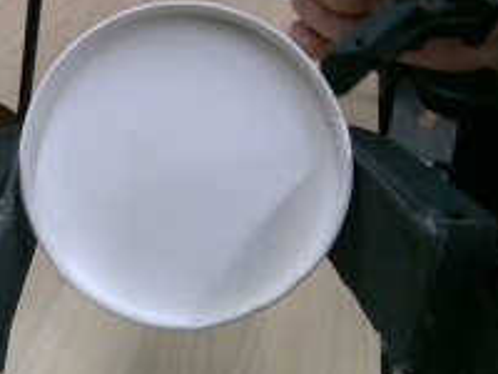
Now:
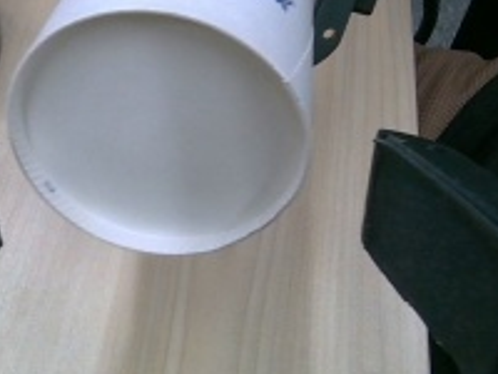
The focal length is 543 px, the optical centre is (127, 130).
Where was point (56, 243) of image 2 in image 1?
[68, 363]
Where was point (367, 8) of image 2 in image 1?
moved
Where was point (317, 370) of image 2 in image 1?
out of view
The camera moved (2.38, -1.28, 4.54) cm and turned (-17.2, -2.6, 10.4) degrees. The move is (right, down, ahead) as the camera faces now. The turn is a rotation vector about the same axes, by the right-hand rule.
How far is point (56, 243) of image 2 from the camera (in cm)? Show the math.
In image 1: (68, 363)
Lens distortion: small
Without the rotation = (68, 363) rotated by (17.2, 2.6, -10.4) degrees = (122, 192)
Parallax in x = 122 - 56 = 66 px
Pixels from centre = 122 - 127 = -5 px
Depth = (focal length × move right - pixels from centre × move ahead) / parallax = (543 × 2.38 - (-5) × 4.54) / 66 = (1292.34 - (-22.7)) / 66 = 1315.04 / 66 = 19.9 cm
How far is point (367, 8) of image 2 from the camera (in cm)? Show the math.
In image 1: it moved, so can't triangulate
Depth ≈ 13.2 cm
